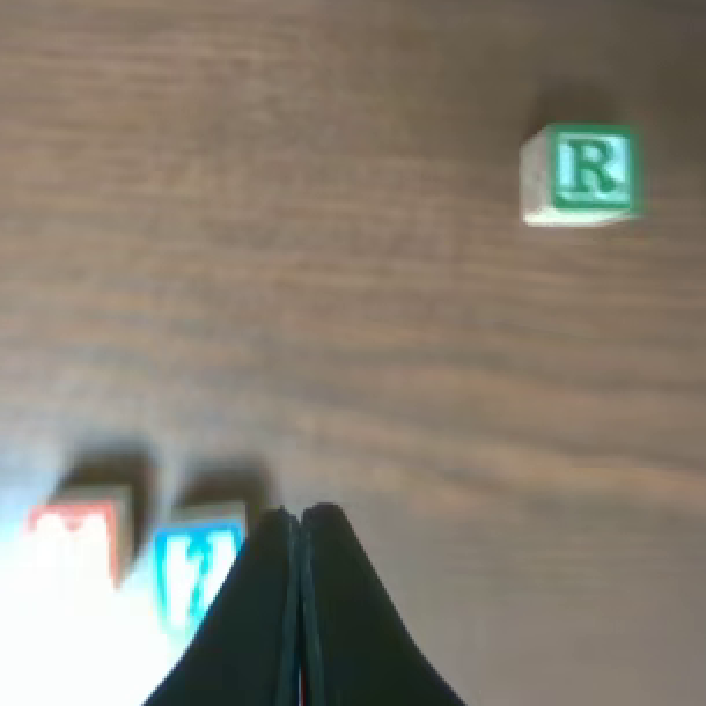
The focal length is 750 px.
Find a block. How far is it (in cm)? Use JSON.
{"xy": [582, 156], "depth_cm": 24.8}
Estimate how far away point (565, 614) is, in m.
0.270
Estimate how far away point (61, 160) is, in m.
0.276
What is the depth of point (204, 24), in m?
0.279
